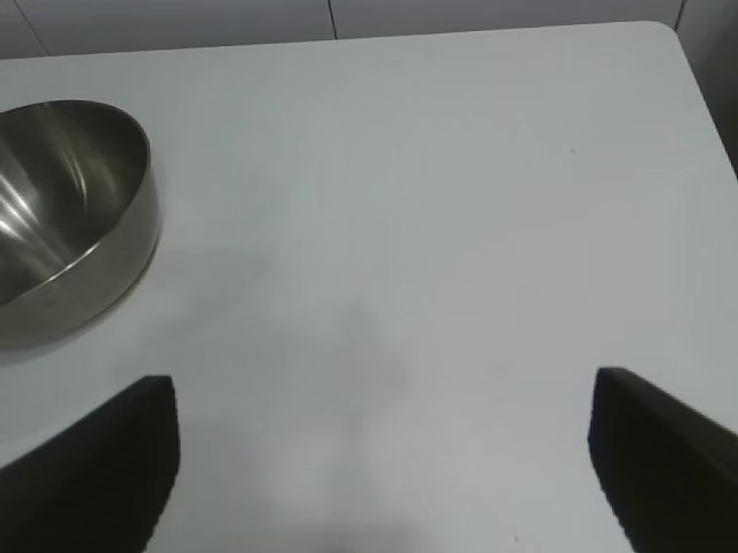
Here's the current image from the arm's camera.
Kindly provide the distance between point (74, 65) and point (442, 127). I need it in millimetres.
roughly 432 mm
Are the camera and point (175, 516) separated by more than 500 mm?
No
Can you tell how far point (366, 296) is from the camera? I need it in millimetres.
425 mm or so.
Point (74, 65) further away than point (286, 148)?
Yes
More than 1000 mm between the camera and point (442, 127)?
No
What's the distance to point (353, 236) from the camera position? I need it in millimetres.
About 465 mm.
